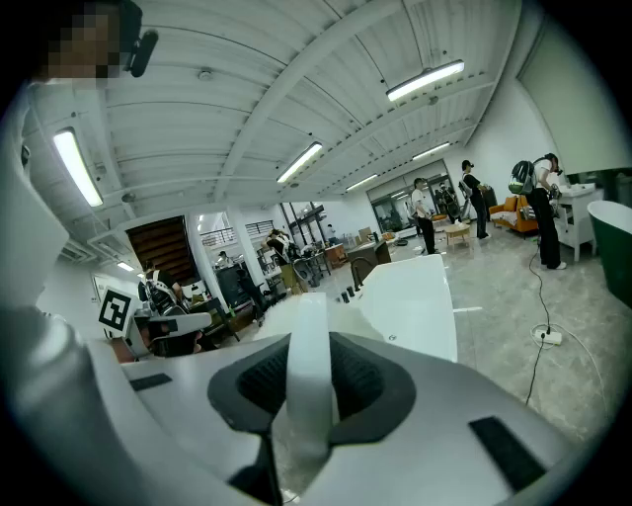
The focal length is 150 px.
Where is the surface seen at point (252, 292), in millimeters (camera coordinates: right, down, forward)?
(-1013, 516, 2207)

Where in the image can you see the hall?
(542, 208)

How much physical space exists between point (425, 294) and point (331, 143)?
2.981 m

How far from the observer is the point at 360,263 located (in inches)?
88.87

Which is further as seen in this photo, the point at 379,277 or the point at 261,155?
the point at 261,155

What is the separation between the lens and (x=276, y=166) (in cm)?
262.4

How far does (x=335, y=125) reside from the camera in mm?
1979

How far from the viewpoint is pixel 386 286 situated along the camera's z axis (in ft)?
5.255

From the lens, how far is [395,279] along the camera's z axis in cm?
153.0

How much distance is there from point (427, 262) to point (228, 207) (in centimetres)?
358.8

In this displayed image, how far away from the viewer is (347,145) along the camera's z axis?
8.145ft

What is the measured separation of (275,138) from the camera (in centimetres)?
189.4

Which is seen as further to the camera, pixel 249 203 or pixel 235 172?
pixel 249 203

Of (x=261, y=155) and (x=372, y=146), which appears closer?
(x=261, y=155)

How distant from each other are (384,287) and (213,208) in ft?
11.208

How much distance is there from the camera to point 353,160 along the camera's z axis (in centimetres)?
346.5

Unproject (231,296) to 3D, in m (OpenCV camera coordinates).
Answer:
(-1.772, 0.785, 2.810)

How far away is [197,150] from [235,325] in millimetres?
2917
